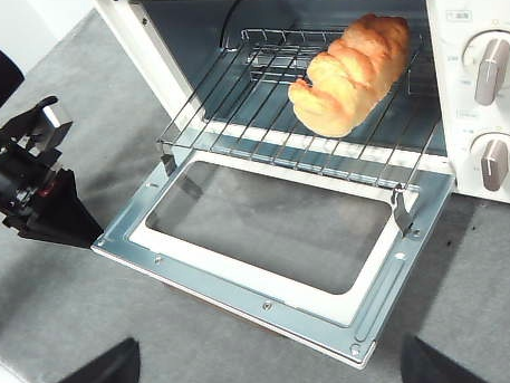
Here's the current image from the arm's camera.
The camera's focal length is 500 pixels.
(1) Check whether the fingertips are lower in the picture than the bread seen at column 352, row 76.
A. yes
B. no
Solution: A
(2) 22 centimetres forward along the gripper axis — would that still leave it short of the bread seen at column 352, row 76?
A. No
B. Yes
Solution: B
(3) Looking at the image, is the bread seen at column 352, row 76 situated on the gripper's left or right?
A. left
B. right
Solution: B
